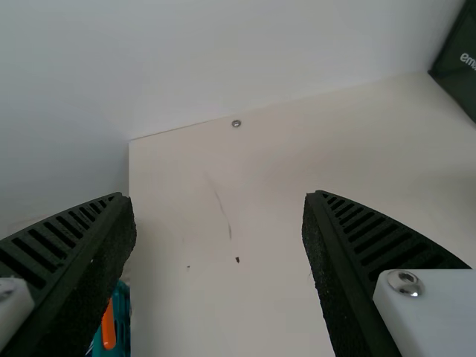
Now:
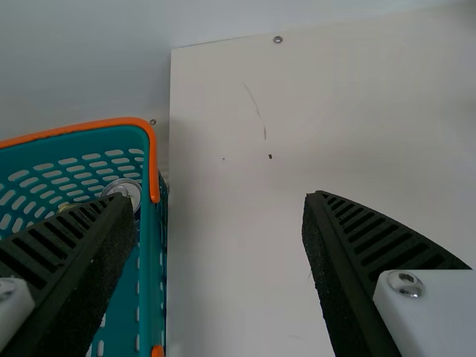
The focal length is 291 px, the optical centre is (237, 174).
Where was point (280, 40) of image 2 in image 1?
[238, 124]
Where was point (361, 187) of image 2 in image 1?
hidden
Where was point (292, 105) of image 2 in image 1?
[256, 197]
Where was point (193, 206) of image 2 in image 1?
[157, 329]
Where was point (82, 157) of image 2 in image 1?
hidden
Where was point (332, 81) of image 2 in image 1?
[294, 165]
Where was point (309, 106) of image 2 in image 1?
[273, 196]
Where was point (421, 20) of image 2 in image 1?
[372, 93]
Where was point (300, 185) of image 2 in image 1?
[271, 292]
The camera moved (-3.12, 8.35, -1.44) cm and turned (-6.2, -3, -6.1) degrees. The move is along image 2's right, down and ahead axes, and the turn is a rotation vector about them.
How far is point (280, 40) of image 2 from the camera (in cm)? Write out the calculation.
Same point in image 1: (238, 124)
Lens distortion: small
With the camera's turn undone = (238, 124) rotated by (6.2, 3, 6.1) degrees = (261, 92)
Disparity in y = 92 - 40 = 52 px
Pixels from centre = 92 - 174 = -82 px
Depth = (focal length · move down - pixels from centre · move ahead) / disparity = (291 · 8.35 - (-82) · (-1.44)) / 52 = (2429.85 - 118.08) / 52 = 2311.77 / 52 = 44.5 cm
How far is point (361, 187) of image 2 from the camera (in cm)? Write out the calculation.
Same point in image 1: hidden, so can't triangulate
Estimated depth ≈ 32.7 cm
